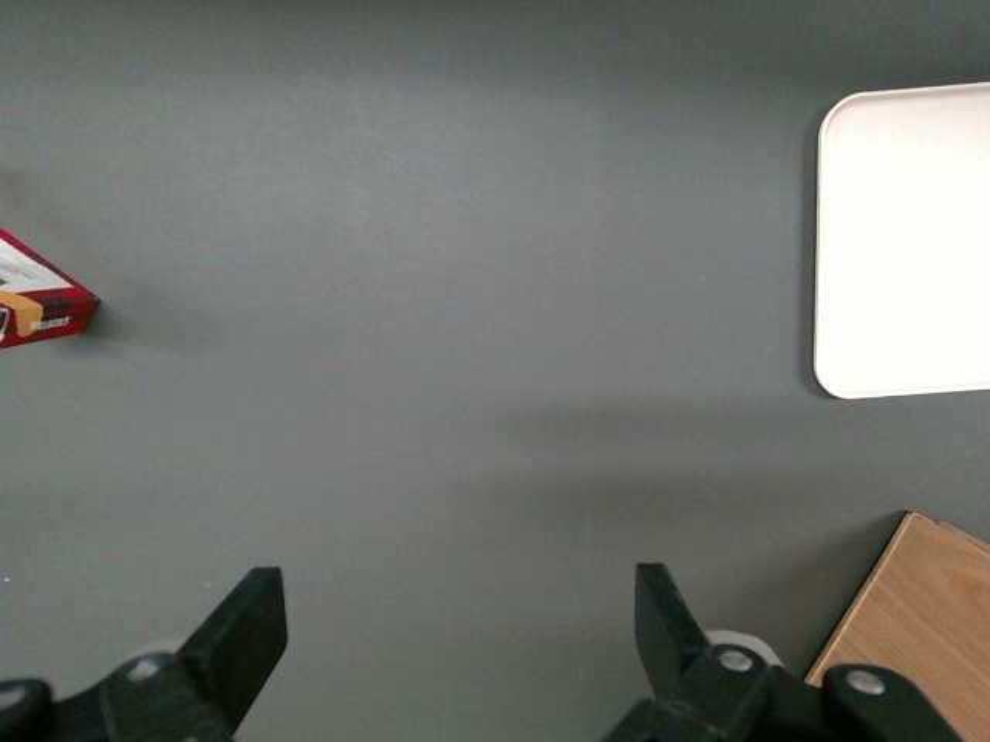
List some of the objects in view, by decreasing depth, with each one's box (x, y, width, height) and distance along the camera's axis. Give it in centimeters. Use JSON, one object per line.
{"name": "white rectangular tray", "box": [815, 83, 175, 316], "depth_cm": 53.5}
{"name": "red cardboard box", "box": [0, 230, 99, 119], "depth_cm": 48.7}

